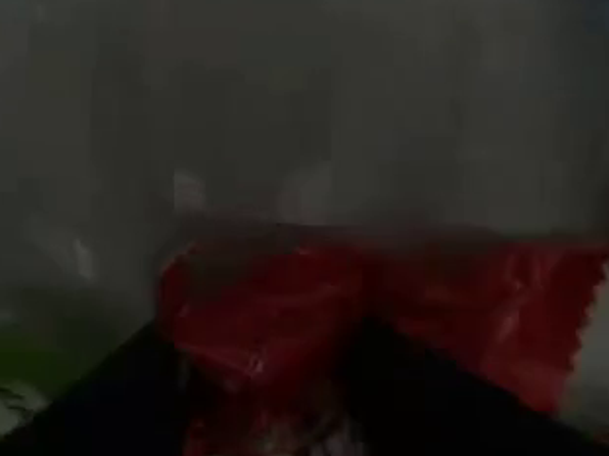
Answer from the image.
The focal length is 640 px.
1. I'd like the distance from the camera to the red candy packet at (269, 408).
9.3 cm
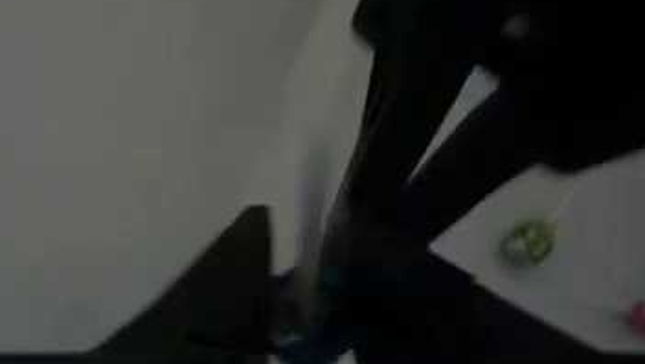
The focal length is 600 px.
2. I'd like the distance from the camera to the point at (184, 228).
32.6 cm
